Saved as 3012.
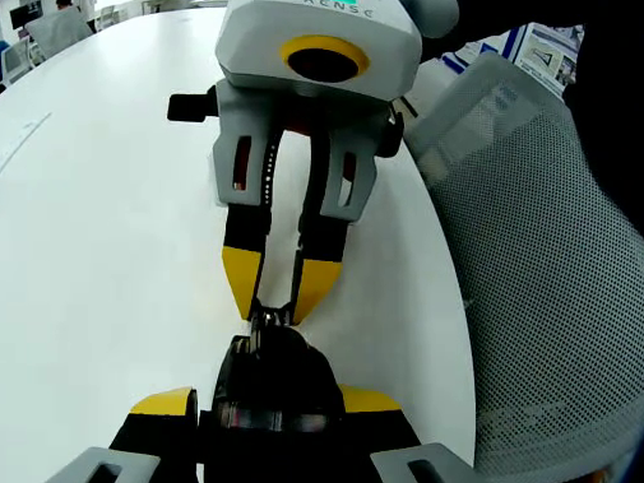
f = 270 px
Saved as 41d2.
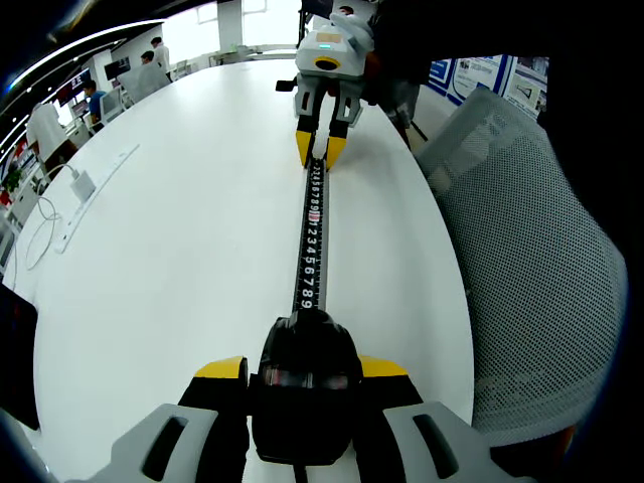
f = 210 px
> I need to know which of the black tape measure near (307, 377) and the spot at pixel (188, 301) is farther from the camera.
spot at pixel (188, 301)
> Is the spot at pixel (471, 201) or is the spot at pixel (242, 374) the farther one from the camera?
spot at pixel (471, 201)
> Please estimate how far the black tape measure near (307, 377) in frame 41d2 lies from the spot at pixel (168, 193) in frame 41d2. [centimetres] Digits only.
28.5
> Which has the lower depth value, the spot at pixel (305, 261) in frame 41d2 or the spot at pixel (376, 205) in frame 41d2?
spot at pixel (305, 261) in frame 41d2
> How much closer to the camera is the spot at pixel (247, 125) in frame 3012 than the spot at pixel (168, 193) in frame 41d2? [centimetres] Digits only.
11.8
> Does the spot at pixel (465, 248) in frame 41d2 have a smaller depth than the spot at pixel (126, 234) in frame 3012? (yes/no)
no
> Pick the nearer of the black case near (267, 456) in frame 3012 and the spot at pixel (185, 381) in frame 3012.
black case near (267, 456) in frame 3012
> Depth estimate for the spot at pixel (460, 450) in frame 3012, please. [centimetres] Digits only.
14.3
